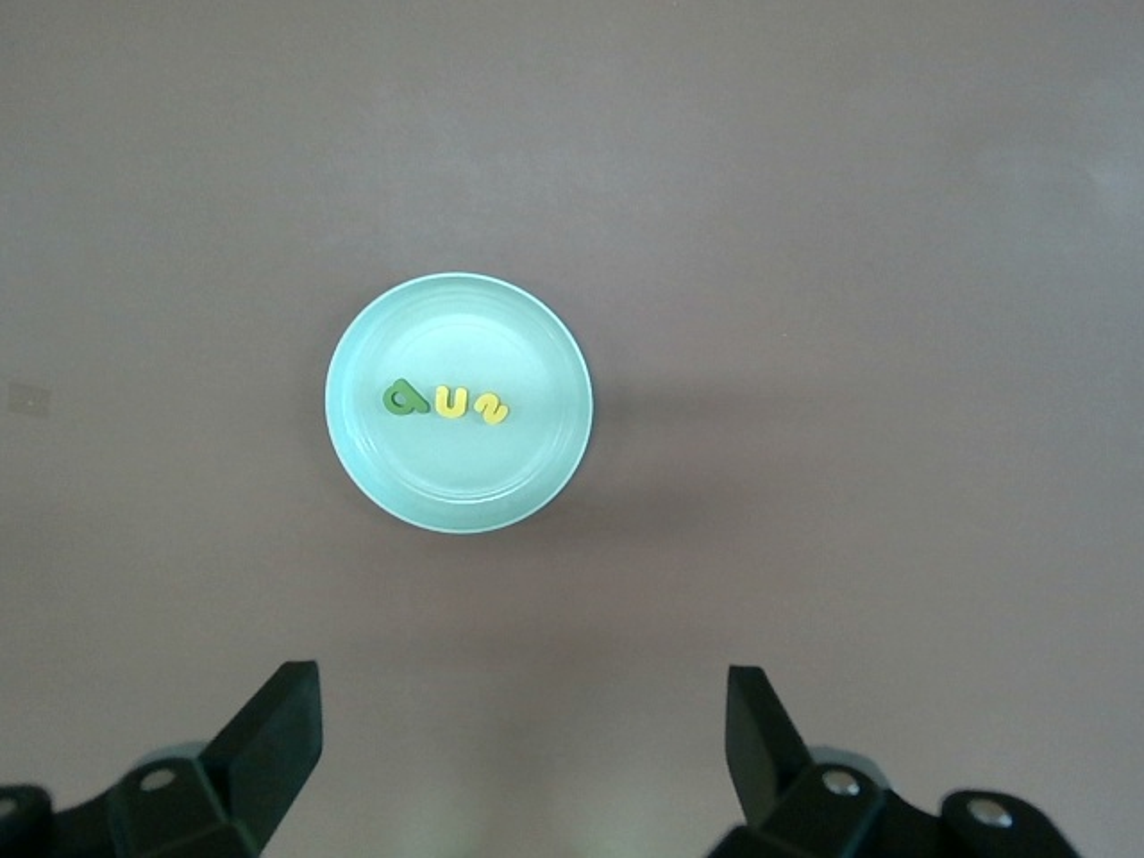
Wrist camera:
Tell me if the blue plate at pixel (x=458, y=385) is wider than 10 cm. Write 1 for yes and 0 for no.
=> 1
